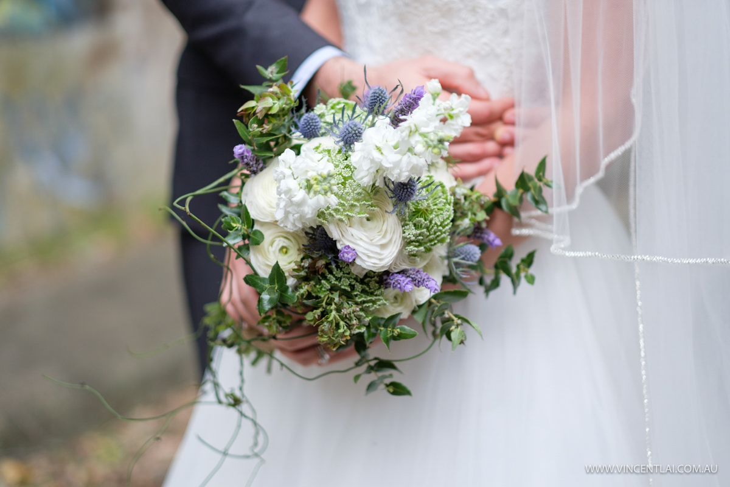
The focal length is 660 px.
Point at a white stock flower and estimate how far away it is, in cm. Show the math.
Position in the image: (295, 185)
Edge pixels: (295, 231), (306, 146)
Size in pixels = √((306 − 295)² + (231 − 146)²) = 86 px
True size ≈ 7.7 cm
Depth = focal length × true size ÷ size in pixels = 660 × 7.7 ÷ 86 = 59.1 cm
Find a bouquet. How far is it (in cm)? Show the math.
Position in the image: (358, 221)
Edge pixels: (180, 198), (530, 259)
Size in pixels = √((530 − 180)² + (259 − 198)²) = 355 px
True size ≈ 35.9 cm
Depth = focal length × true size ÷ size in pixels = 660 × 35.9 ÷ 355 = 66.7 cm
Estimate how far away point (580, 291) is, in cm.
78.7
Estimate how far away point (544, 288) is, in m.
0.799
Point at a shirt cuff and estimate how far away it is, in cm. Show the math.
Position in the image: (314, 65)
Edge pixels: (294, 83), (336, 47)
Size in pixels = √((336 − 294)² + (83 − 47)²) = 55 px
True size ≈ 7.0 cm
Depth = focal length × true size ÷ size in pixels = 660 × 7.0 ÷ 55 = 84.0 cm
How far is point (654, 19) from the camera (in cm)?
65.9
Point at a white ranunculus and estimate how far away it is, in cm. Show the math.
Position in the image: (371, 235)
Edge pixels: (337, 248), (400, 223)
Size in pixels = √((400 − 337)² + (248 − 223)²) = 68 px
True size ≈ 6.5 cm
Depth = focal length × true size ÷ size in pixels = 660 × 6.5 ÷ 68 = 63.1 cm
